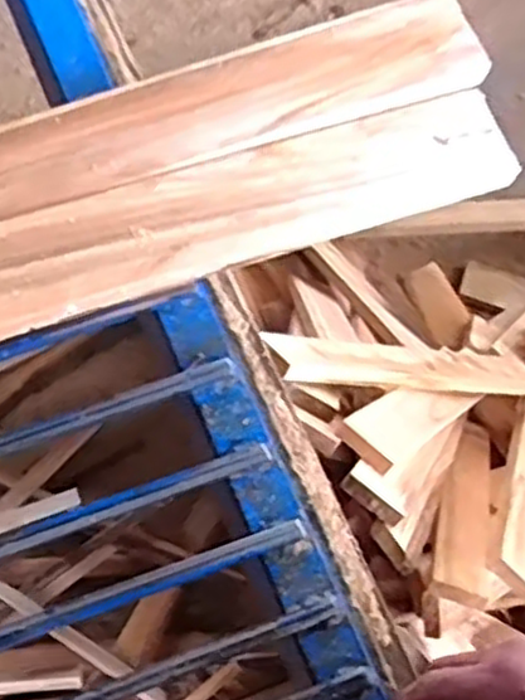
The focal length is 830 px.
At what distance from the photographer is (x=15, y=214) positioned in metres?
0.574

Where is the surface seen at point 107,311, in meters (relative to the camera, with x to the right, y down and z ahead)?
(-0.107, -0.023, 0.575)

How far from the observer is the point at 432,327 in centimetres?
143.6

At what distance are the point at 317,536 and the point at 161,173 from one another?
270mm

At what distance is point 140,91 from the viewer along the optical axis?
636 millimetres

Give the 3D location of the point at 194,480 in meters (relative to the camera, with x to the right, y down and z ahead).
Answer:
(-0.045, 0.085, 0.531)

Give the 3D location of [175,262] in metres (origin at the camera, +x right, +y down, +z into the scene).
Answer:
(-0.061, -0.054, 0.582)

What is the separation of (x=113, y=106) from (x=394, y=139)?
0.658 ft

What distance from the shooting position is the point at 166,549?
4.295 feet

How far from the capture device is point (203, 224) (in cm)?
59.7

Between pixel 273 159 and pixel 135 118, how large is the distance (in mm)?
100

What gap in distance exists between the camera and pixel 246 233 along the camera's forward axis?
60.3cm

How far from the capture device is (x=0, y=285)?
546 millimetres

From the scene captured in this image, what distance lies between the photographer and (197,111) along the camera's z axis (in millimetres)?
625

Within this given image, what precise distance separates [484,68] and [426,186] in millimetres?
100

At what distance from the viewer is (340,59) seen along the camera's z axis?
0.675 m
